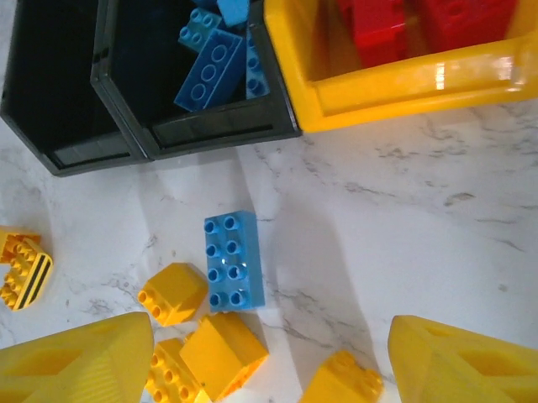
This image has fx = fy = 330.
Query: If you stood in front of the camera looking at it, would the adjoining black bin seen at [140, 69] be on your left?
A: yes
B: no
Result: B
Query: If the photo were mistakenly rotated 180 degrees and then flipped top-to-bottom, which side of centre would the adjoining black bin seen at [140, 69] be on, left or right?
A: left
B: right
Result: B
